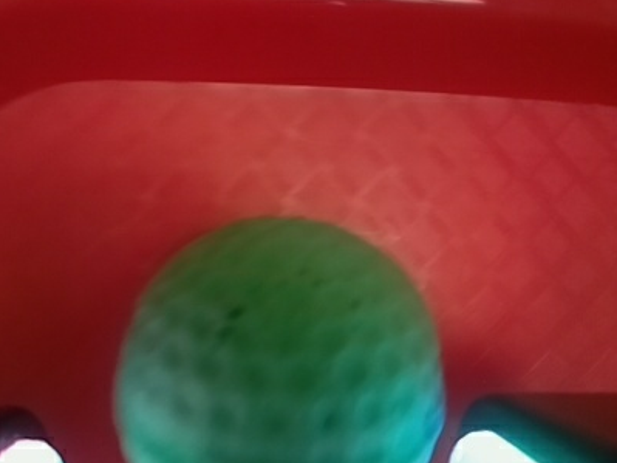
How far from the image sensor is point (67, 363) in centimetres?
8.5

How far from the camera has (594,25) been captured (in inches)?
3.42

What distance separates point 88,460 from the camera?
0.085 meters

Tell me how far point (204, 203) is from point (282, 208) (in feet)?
0.045

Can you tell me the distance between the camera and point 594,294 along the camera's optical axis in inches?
4.02

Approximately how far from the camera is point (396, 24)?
0.277ft

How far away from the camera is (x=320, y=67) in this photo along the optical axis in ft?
0.295

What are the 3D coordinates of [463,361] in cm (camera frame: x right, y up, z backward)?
(2.9, -2.4, -9.7)

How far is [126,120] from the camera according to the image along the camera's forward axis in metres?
0.088

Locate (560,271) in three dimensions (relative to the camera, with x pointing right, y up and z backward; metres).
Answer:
(0.048, -0.008, -0.101)

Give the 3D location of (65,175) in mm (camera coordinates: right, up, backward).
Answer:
(-43, 10, -86)

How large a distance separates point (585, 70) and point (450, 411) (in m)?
0.066

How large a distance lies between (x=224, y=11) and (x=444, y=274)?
59mm

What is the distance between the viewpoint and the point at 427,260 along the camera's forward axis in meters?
0.096

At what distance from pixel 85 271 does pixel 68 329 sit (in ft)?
0.035

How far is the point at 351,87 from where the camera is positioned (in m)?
0.094
